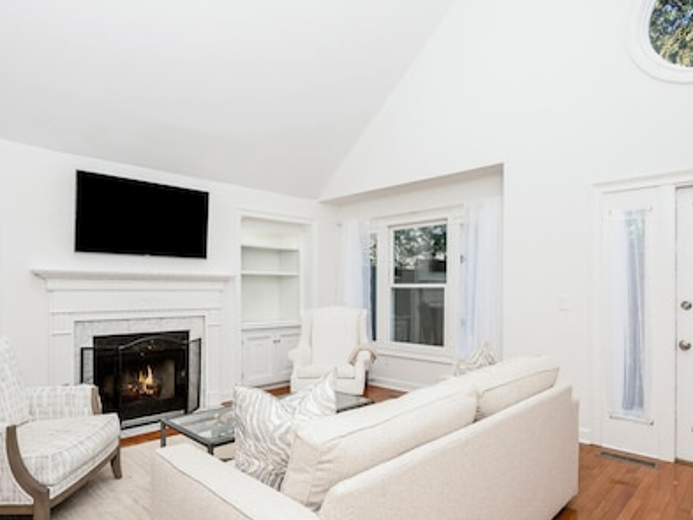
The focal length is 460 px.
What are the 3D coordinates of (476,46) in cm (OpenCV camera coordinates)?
(119, -194, 438)

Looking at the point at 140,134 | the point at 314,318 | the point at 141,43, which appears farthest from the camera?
the point at 314,318

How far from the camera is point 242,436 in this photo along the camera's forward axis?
155cm

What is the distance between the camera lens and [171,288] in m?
4.54

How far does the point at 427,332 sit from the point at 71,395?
141 inches

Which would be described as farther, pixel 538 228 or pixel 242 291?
pixel 242 291

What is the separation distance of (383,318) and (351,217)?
1360 millimetres

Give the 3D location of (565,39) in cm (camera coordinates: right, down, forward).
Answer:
(175, -174, 383)

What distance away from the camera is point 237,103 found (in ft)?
13.9

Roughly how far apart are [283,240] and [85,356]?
2871mm

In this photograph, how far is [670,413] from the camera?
3.20 m

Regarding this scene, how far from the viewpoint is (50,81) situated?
3.40 meters

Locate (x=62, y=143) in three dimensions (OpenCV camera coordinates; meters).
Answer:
(-2.34, -0.95, 3.87)

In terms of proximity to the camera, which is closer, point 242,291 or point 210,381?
point 210,381

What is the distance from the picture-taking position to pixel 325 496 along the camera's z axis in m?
1.24

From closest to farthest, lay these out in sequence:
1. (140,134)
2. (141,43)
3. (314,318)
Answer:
(141,43), (140,134), (314,318)

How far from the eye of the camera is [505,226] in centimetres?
408

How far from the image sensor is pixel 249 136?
4.63 m

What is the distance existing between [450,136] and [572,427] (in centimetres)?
297

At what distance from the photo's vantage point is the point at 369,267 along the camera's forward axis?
18.9 ft

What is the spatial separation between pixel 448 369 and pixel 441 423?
3.49m

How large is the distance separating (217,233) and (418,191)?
2278 millimetres
